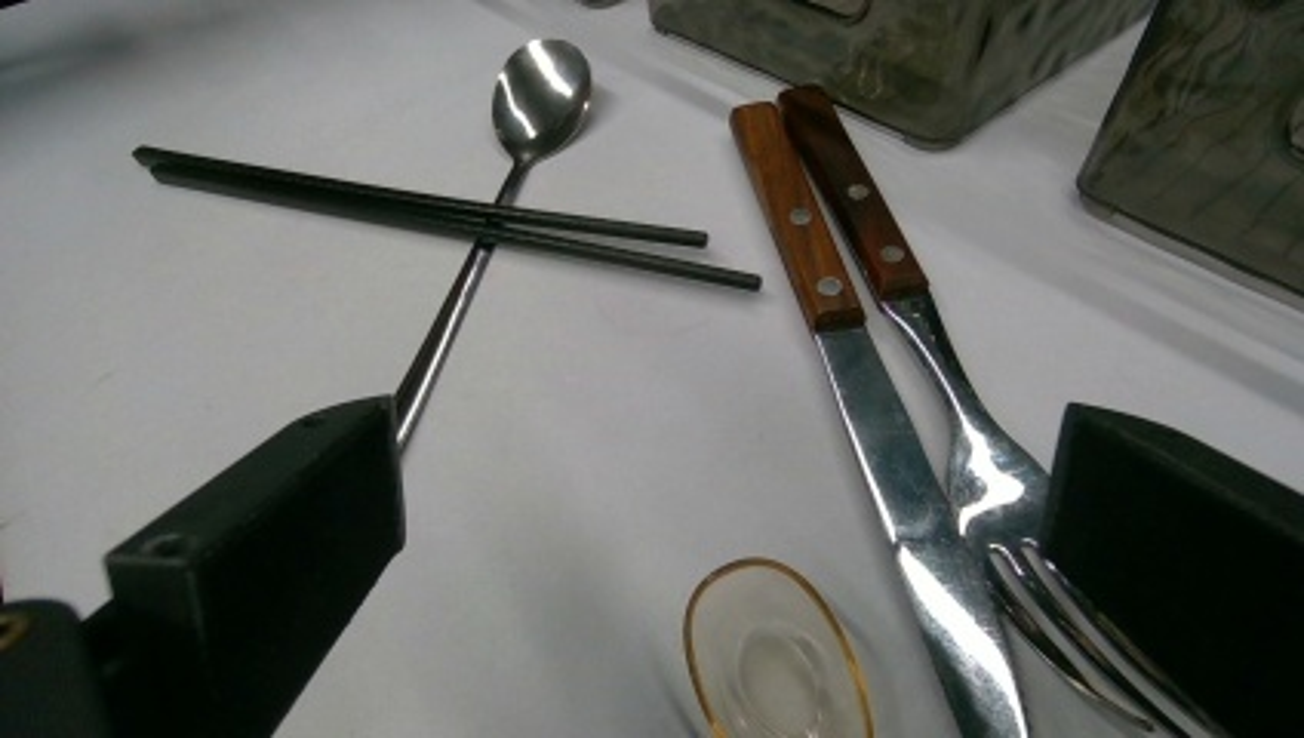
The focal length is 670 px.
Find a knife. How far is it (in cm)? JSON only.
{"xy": [939, 567], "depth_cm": 12.4}
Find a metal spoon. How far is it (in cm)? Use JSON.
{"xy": [545, 84], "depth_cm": 23.4}
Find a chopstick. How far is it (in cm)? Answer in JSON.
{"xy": [438, 207], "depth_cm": 21.2}
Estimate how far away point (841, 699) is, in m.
0.114
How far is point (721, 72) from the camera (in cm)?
25.3
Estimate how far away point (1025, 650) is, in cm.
11.5
